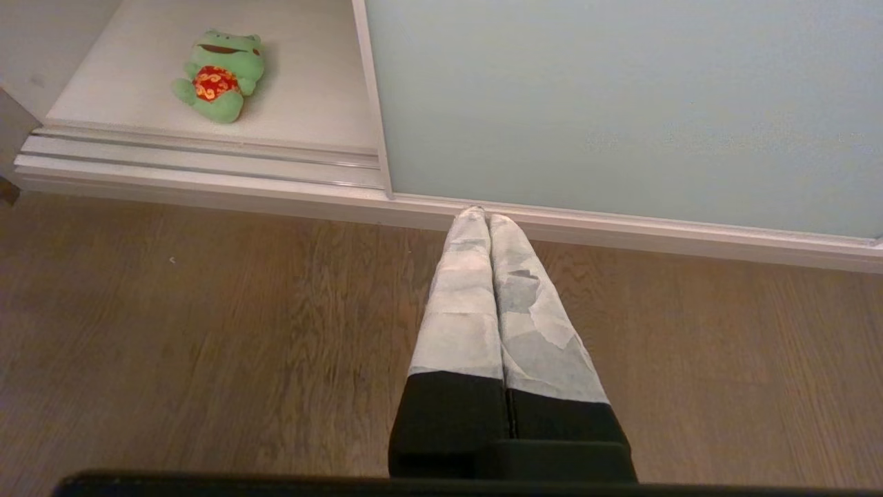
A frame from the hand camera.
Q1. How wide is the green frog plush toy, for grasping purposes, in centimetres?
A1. Probably around 11.7 cm.

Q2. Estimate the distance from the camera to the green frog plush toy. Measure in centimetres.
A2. Roughly 73.5 cm.

